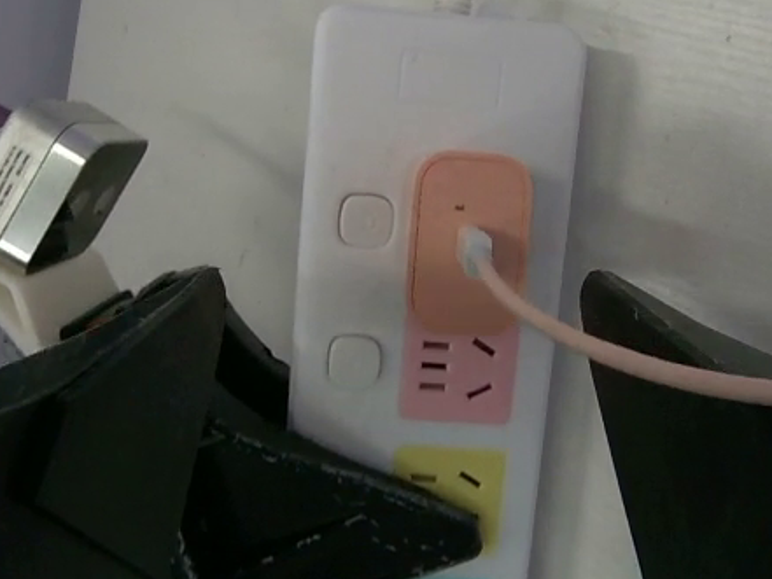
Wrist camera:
Input: By how much, and which way, is the socket at (466, 476) off to the side of the gripper (centimetres)?
Output: 1.9 to the right
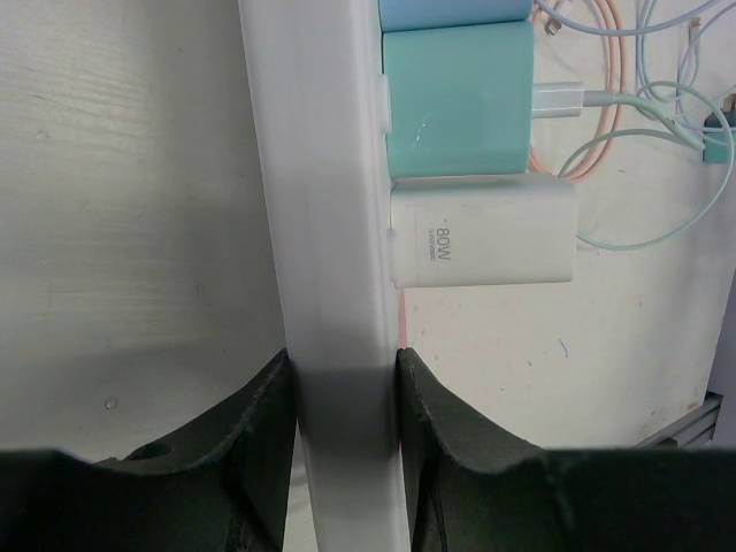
Input: By how much, and which way, is the white charger at (478, 230) off to the side of the gripper (centimetres)?
Output: 3.8 to the right
